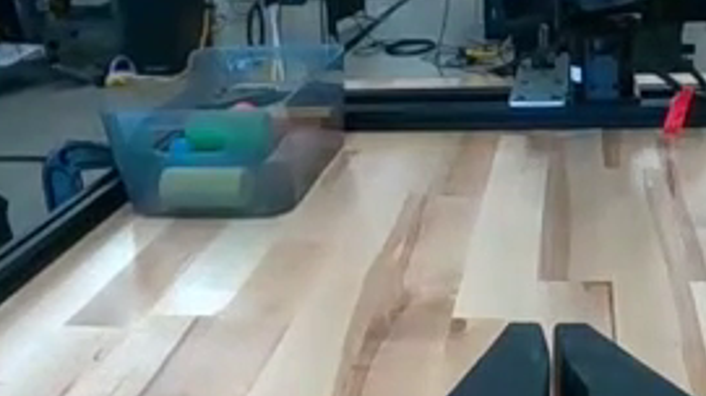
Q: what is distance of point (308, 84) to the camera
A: around 690 mm
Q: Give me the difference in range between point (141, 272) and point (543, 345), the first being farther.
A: around 461 mm
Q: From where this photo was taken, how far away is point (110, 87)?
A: around 4468 mm
